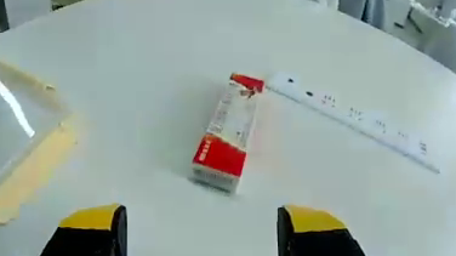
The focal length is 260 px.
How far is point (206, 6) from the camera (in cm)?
53.9
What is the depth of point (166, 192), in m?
0.19
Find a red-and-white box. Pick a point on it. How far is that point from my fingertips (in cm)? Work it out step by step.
Where the fingertips would meet: at (223, 200), depth ~ 12.8 cm
Red-and-white box: at (218, 160), depth ~ 19.5 cm
Forward = object depth - fingertip depth = 19.5 - 12.8 = 6.7 cm
Right of the fingertips ~ 0.2 cm
Down from the fingertips ~ -0.5 cm
Straight-line distance = sqrt(forward**2 + right**2 + down**2) = sqrt(6.7**2 + 0.2**2 + (-0.5)**2) = 6.7 cm
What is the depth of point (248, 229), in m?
0.17
